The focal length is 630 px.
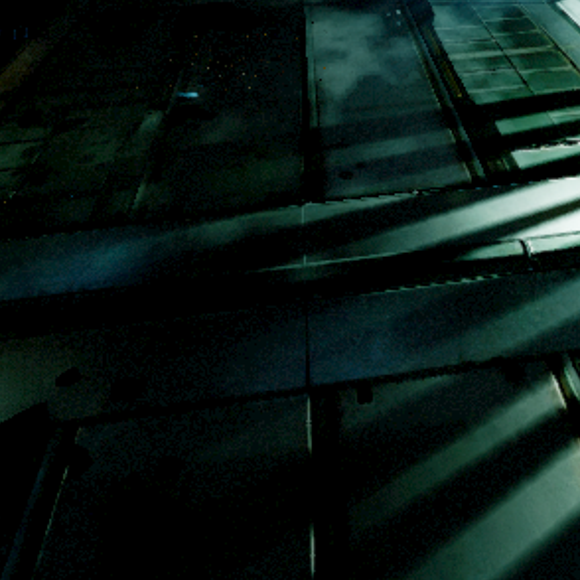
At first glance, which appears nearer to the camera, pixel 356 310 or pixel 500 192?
pixel 356 310

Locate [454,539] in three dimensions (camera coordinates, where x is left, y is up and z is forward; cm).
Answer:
(-39, -56, 151)

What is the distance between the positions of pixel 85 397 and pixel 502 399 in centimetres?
118

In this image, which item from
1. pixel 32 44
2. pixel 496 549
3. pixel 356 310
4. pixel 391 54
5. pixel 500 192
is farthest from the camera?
pixel 32 44

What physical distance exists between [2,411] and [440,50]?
9.29ft

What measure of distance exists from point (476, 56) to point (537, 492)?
2.69 m

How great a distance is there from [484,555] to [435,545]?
0.11m

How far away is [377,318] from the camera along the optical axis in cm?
205

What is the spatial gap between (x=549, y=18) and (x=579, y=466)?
3.26 metres

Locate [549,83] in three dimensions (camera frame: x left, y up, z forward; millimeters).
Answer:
(-1385, 1099, 3066)

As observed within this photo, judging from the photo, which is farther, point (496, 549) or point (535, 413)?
point (535, 413)

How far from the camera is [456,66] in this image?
3.35m

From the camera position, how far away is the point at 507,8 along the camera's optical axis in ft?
12.9

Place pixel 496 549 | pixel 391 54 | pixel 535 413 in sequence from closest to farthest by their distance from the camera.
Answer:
pixel 496 549 → pixel 535 413 → pixel 391 54

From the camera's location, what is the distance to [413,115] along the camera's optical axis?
9.75 feet

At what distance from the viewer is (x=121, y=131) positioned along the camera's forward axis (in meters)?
3.23

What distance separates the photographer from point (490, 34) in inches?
143

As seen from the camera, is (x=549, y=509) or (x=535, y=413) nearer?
(x=549, y=509)

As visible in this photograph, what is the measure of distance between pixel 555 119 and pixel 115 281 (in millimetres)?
2055

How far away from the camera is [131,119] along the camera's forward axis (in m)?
3.32

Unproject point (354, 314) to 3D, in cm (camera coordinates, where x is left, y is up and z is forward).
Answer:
(-22, -7, 208)

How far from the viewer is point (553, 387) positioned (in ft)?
5.68

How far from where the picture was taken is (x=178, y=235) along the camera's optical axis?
99.7 inches
